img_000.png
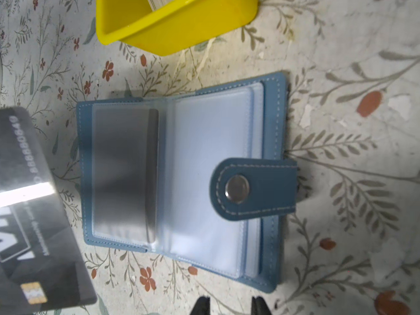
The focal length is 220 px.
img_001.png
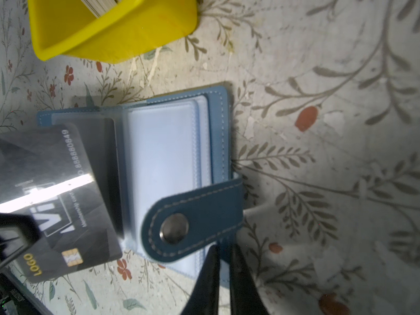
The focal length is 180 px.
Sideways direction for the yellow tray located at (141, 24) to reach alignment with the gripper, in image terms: right.
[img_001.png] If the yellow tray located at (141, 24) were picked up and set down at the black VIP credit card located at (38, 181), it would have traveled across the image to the left.
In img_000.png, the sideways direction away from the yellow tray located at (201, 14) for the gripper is right.
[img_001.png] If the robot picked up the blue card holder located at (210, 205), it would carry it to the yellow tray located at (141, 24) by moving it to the left in the frame.
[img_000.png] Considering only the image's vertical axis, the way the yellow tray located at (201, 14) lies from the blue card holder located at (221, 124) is up.
